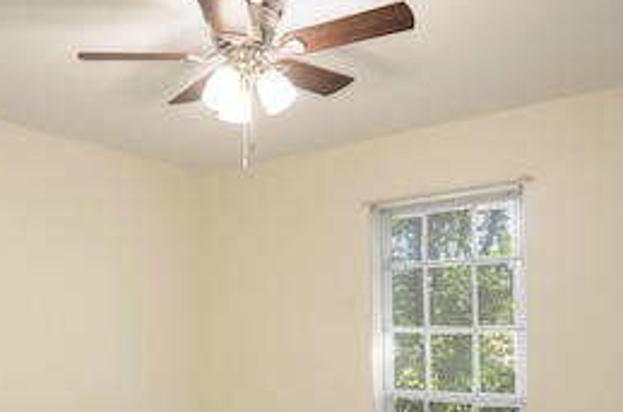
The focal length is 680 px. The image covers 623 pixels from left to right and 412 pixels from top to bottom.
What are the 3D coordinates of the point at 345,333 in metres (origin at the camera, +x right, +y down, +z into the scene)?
(0.18, 0.76, 4.02)

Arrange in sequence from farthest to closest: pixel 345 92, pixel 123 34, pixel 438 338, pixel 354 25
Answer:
pixel 438 338, pixel 345 92, pixel 123 34, pixel 354 25

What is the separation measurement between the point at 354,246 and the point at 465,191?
684 mm

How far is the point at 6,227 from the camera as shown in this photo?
3299 mm

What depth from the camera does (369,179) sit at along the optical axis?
405 cm

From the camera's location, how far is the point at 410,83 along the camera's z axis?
3192 mm

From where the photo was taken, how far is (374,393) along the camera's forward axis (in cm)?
387

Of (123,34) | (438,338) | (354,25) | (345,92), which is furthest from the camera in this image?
(438,338)

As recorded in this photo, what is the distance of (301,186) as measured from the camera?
4293mm

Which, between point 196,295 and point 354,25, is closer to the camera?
point 354,25

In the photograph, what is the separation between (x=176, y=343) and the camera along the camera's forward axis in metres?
4.30

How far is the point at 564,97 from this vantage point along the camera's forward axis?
11.6 ft

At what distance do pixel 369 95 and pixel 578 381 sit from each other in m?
1.66

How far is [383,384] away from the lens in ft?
13.0

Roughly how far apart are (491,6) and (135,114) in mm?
1712

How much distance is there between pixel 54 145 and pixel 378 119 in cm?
174

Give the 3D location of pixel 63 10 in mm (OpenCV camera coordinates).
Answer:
(-830, -641, 2269)

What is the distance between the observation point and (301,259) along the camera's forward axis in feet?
13.9

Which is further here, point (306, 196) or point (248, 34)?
point (306, 196)

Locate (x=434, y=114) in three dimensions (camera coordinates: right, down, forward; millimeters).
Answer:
(586, -437, 3688)

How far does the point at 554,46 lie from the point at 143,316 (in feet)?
8.52

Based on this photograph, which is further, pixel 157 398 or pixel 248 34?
pixel 157 398

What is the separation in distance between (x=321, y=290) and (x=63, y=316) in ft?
5.02
